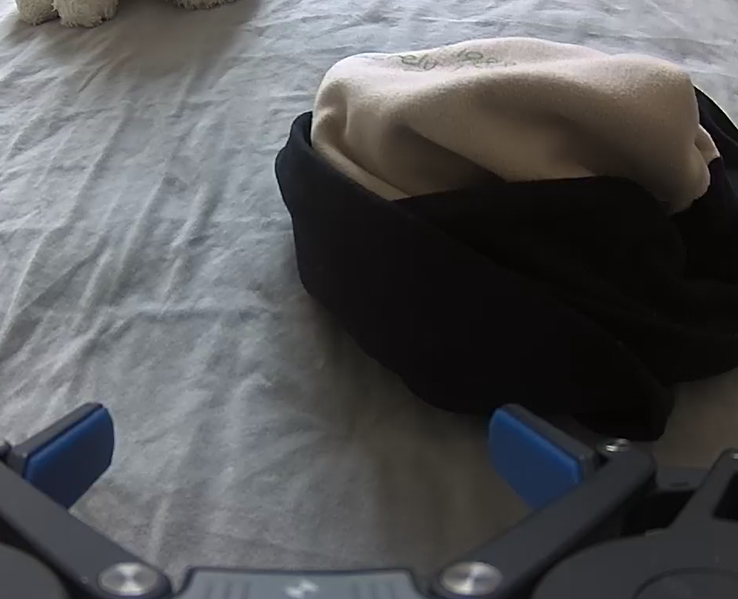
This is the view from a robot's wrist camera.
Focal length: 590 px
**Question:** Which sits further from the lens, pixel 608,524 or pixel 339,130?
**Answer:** Looks like pixel 339,130.

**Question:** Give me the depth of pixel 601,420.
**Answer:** Close to 0.199m.

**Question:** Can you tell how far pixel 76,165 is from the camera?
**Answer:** Depth: 0.326m.

